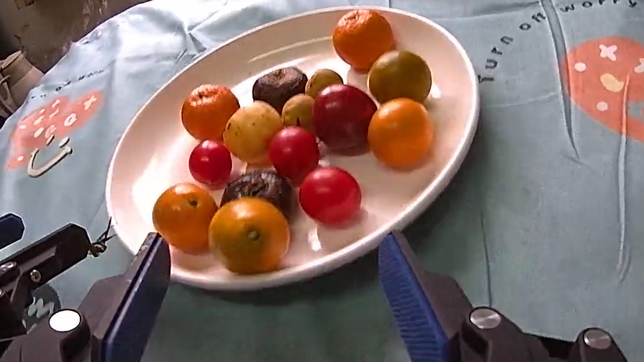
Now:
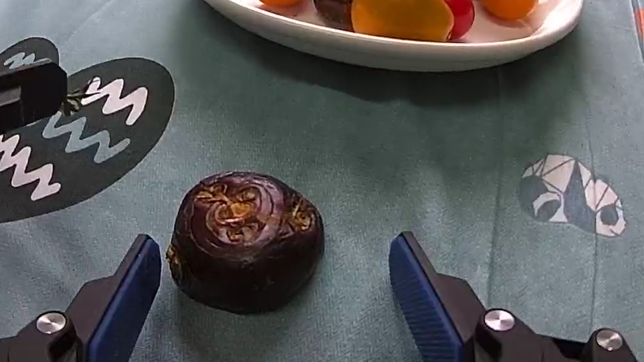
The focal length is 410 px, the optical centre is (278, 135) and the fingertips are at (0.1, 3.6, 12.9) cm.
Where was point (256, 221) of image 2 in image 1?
out of view
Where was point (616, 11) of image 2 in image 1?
[537, 76]
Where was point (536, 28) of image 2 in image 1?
[436, 161]
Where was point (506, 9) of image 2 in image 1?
[401, 158]
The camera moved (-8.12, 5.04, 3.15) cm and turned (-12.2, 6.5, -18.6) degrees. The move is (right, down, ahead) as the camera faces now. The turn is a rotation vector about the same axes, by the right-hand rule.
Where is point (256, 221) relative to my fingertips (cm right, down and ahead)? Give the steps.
In image 1: out of view, so can't triangulate
Depth by eye ≈ 11.3 cm
Right of the camera = (x - centre x) * depth / focal length = (256 - 278) * 11.3 / 410 = -0.6 cm
Down from the camera = (y - centre y) * depth / focal length = (221 - 135) * 11.3 / 410 = 2.4 cm
From the fingertips = (right, down, depth) - fingertips = (-0.6, 2.4, 11.3) - (0.1, 3.6, 12.9) = (-0.7, -1.2, -1.6) cm
Between the fingers? maybe
